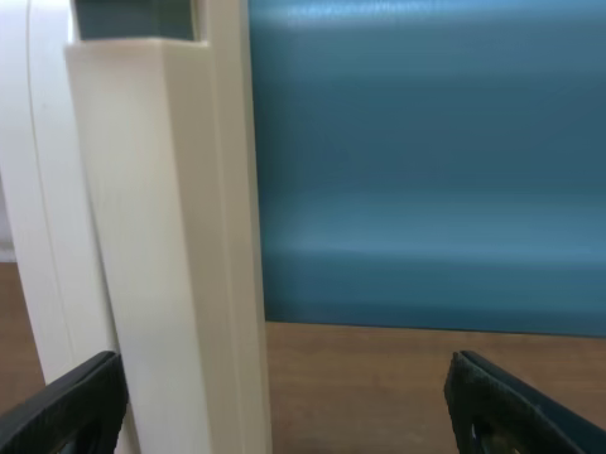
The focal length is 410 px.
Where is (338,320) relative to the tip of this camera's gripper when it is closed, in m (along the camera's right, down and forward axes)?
(0.013, -0.008, 0.001)

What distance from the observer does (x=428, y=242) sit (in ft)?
0.304

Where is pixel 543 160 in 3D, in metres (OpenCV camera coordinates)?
(0.050, -0.014, 0.087)

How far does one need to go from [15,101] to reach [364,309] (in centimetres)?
9.1

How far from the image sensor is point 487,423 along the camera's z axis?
0.260 ft

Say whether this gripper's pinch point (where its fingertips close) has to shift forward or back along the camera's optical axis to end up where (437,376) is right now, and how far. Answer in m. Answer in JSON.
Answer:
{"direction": "forward", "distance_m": 0.230}

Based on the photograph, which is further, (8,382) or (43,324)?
(8,382)

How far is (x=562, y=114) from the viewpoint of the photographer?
0.084 meters

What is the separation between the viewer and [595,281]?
0.091 metres

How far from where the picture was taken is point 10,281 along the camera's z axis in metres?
0.447

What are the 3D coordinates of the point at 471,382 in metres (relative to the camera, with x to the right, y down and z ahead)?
(0.035, 0.033, 0.087)

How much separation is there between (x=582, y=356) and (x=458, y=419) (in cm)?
32.0

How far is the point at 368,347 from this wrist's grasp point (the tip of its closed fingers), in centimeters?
27.3

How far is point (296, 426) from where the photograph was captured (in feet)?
0.969

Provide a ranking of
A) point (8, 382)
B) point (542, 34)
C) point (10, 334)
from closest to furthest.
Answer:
point (542, 34), point (8, 382), point (10, 334)

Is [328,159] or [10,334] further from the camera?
[10,334]

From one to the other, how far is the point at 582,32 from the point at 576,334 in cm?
6.4

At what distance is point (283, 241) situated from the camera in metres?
0.095

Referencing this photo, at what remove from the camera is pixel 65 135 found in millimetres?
86

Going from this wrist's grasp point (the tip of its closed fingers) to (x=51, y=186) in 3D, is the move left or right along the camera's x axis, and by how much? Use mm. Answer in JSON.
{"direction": "left", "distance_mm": 52}

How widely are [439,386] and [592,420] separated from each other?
0.333ft

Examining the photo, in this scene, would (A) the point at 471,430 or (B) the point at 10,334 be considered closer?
(A) the point at 471,430

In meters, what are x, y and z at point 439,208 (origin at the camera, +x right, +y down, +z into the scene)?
(0.030, -0.004, 0.092)

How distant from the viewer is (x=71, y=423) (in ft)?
0.234

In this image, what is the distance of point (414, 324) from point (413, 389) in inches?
9.84

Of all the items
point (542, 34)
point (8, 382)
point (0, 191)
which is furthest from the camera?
point (0, 191)
